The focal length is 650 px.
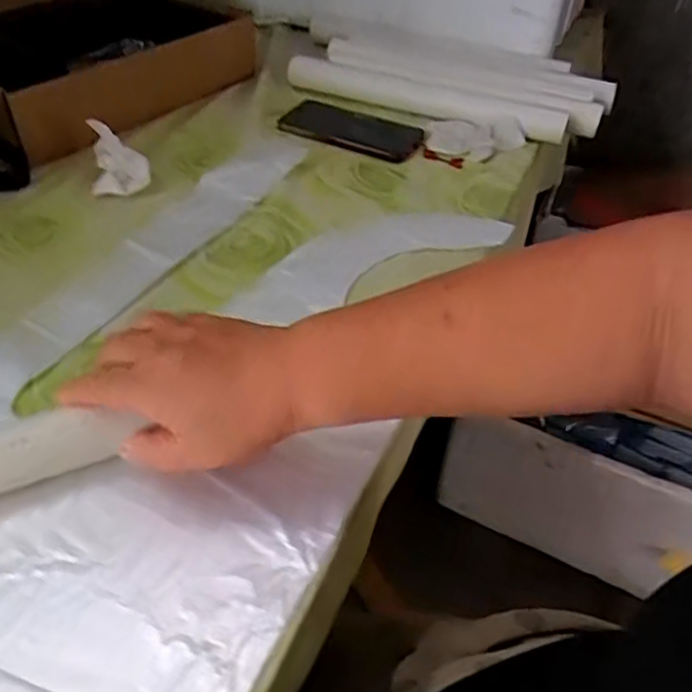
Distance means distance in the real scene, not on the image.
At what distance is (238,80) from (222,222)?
25.6cm

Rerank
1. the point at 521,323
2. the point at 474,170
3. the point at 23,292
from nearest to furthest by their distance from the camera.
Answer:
the point at 521,323 → the point at 23,292 → the point at 474,170

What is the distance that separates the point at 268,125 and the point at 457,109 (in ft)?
0.718

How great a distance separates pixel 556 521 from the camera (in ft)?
3.470

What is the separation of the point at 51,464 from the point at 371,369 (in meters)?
0.203

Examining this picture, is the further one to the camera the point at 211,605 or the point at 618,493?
the point at 618,493

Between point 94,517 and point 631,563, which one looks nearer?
point 94,517

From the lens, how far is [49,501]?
39.1cm

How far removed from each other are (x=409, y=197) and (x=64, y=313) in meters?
0.345

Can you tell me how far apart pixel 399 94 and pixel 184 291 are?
15.45 inches

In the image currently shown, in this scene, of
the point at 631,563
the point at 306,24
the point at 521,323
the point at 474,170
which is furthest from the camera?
the point at 631,563

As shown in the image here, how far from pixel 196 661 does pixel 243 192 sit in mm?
428

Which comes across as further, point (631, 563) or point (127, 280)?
point (631, 563)

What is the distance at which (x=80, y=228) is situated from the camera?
584mm

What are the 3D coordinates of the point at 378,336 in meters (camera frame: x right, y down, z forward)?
(0.017, -0.005, 0.341)

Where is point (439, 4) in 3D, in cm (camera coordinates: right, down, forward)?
(11.7, -42.4, 80.5)

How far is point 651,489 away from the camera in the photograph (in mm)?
934

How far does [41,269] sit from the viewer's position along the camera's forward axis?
549mm

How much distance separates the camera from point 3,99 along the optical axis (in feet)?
1.949

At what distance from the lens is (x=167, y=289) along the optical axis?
530mm

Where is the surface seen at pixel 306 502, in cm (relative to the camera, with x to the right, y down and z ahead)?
(-2.5, 9.7, 40.1)

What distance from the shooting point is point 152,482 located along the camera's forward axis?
0.404 meters

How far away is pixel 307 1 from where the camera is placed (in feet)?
2.852
